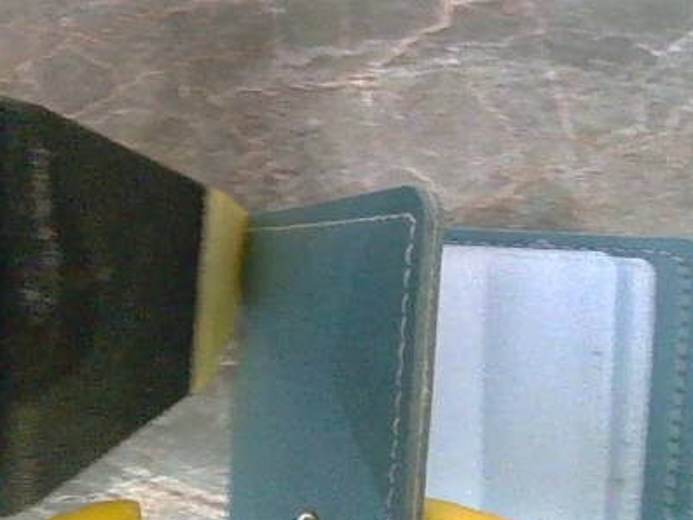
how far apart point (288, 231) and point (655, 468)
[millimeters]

83 mm.

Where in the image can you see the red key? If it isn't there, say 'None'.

None

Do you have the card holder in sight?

Yes.

